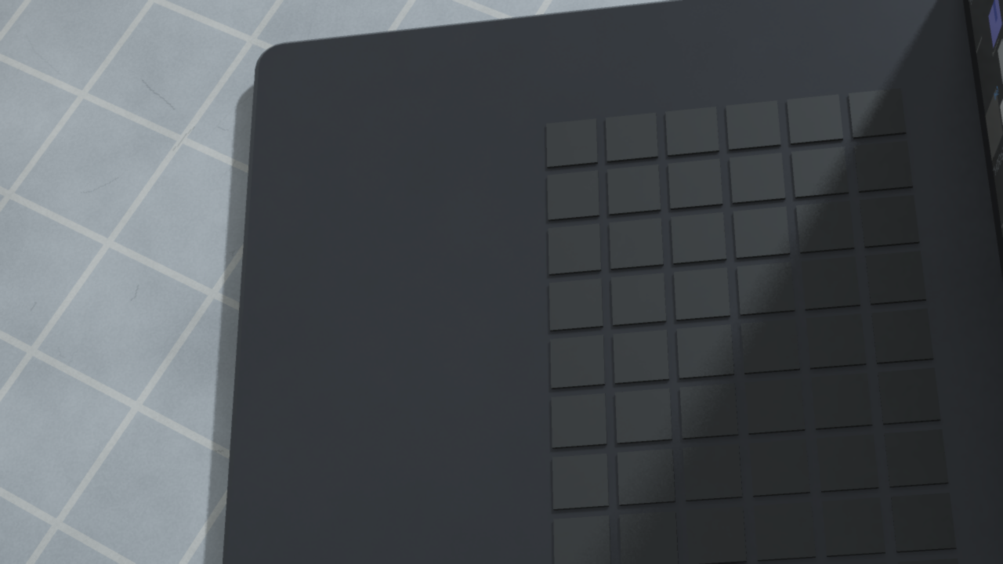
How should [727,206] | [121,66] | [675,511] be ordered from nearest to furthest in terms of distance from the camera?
[675,511], [727,206], [121,66]

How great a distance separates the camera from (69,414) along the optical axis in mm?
599

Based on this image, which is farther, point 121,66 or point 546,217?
point 121,66

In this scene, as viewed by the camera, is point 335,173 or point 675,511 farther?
point 335,173

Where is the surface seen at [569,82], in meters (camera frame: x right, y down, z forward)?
(0.022, -0.064, 0.607)

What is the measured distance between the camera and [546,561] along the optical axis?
536mm

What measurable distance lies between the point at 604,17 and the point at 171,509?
210 mm

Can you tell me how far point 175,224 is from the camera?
2.049ft

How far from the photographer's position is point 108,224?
629 mm

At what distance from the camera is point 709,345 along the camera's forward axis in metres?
0.56

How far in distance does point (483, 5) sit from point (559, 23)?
0.118 ft

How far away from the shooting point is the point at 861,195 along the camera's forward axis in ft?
1.87

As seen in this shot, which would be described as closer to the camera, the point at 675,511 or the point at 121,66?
the point at 675,511

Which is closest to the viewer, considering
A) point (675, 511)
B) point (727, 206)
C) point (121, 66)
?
point (675, 511)

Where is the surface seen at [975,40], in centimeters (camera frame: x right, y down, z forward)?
(14.5, -7.4, 57.7)

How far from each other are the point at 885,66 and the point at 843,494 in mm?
143

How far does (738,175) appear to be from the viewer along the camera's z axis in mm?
580

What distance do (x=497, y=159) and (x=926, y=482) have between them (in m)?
0.17

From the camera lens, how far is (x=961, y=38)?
589 millimetres

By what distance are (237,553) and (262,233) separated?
0.11 metres

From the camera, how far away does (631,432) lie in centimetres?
54.8

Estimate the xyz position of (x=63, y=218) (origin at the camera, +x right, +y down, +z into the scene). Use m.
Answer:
(-0.147, -0.021, 0.634)

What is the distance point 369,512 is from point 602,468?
6.9 cm
